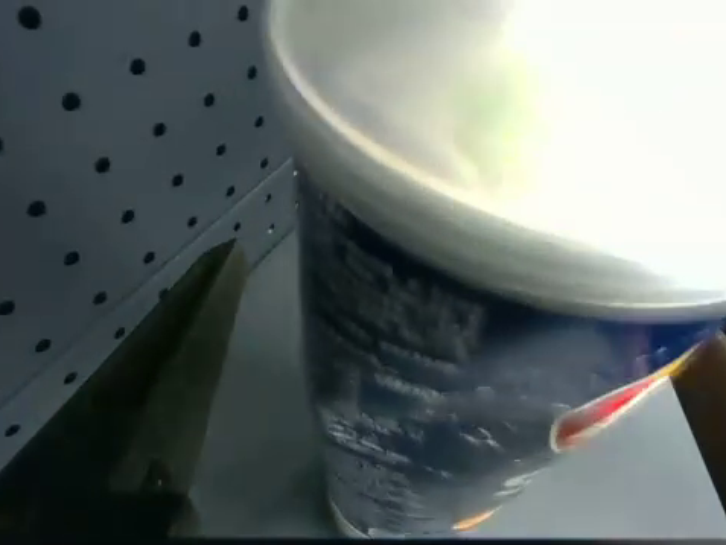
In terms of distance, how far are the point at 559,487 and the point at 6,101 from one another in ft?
0.81

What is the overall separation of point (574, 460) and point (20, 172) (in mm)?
241

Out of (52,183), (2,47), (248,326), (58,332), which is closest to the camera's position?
(2,47)

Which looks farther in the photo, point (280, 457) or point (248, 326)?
point (248, 326)

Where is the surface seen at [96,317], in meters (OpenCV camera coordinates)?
(-0.105, 0.018, 0.205)

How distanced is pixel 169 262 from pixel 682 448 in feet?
0.83

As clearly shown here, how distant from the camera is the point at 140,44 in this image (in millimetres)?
173

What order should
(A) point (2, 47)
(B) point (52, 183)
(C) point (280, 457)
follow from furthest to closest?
(C) point (280, 457), (B) point (52, 183), (A) point (2, 47)

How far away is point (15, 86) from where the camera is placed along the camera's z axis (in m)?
0.15

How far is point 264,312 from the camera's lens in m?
0.27

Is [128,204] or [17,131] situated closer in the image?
[17,131]

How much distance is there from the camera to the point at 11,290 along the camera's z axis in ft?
0.56

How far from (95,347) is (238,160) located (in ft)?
0.33

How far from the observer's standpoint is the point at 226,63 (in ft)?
0.69

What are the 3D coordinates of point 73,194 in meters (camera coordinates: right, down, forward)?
(-0.097, -0.026, 0.175)

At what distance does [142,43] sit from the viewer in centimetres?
17.4

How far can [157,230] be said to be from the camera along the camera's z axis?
8.41 inches

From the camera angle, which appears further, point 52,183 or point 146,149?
point 146,149

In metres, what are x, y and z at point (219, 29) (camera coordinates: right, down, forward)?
(-0.055, -0.094, 0.199)

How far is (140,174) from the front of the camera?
7.70 inches

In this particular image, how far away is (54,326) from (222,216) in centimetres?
8.6

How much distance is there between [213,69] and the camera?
205 millimetres

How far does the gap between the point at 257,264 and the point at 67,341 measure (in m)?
0.11
